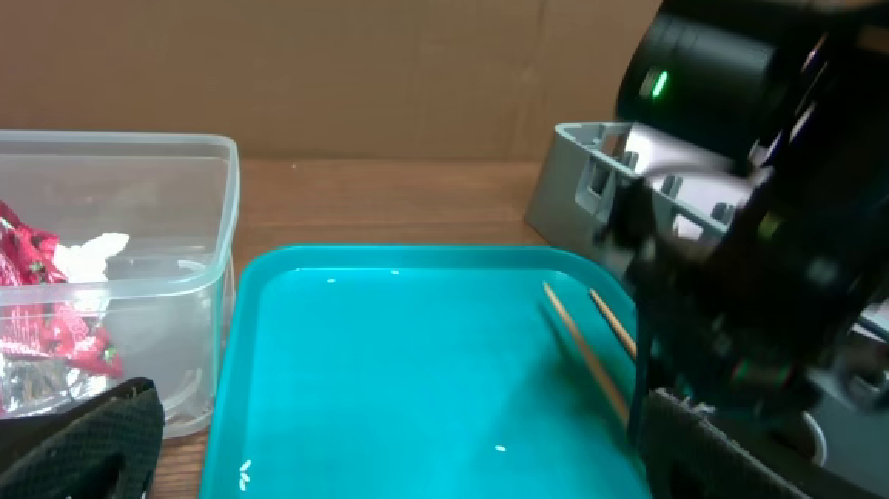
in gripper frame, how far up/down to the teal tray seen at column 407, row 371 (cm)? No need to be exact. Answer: down: 15 centimetres
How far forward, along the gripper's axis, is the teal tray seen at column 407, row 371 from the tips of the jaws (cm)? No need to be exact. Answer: ~18 centimetres
